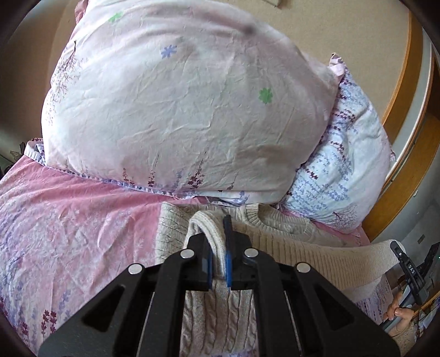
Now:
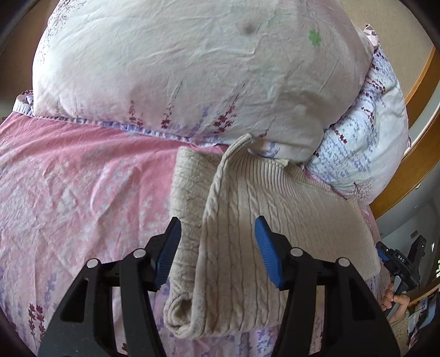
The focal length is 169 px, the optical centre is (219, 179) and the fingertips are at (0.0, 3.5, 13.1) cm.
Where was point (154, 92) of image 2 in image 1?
[139, 162]
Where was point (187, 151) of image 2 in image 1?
[167, 206]
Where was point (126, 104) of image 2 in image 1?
[120, 170]
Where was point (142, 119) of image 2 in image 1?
[133, 180]
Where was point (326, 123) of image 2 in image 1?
[294, 165]
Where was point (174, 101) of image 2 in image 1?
[154, 168]
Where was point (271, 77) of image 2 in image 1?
[227, 142]
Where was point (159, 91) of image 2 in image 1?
[143, 162]
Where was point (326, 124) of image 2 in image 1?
[294, 165]
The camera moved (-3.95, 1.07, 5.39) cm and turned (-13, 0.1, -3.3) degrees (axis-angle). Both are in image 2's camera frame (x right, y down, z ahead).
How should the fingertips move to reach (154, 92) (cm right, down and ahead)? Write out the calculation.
Match in image 1: (139, 162)
Lens distortion: too large to triangulate
Depth by eye ≈ 14.0 cm
Right of the camera ≈ -6.3 cm
Down from the camera ≈ -8.5 cm
From the fingertips = (right, down, depth) − fingertips = (-6.3, -8.5, 14.0) − (0.0, 3.5, 13.1) = (-6.3, -12.0, 0.9) cm
Is that point where the fingertips would close? no
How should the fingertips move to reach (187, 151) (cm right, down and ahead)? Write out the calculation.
Match in image 1: (167, 206)
Lens distortion: too large to triangulate
Depth by eye ≈ 18.2 cm
Right of the camera = (x − centre x) × depth / focal length = (187 − 219) × 18.2 / 169 = -3.4 cm
Down from the camera = (y − centre y) × depth / focal length = (151 − 179) × 18.2 / 169 = -3.0 cm
From the fingertips = (right, down, depth) − fingertips = (-3.4, -3.0, 18.2) − (0.0, 3.5, 13.1) = (-3.4, -6.5, 5.1) cm
Is that point where the fingertips would close? no
